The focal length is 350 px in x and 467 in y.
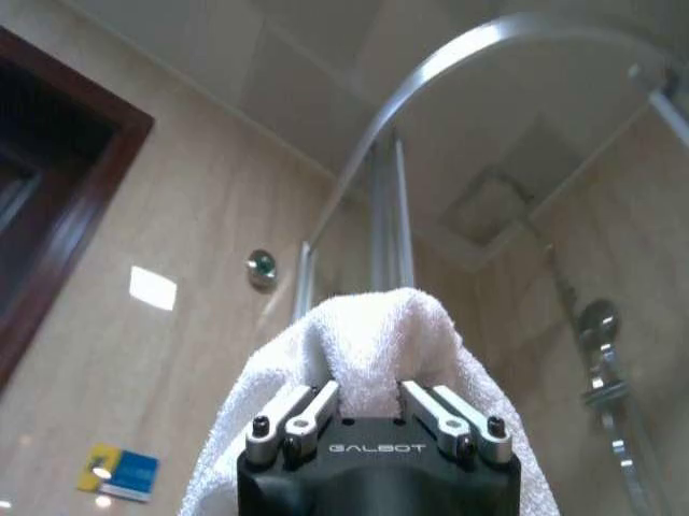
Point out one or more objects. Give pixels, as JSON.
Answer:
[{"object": "towel", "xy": [373, 333]}]

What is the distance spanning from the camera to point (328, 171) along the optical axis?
1.472 meters
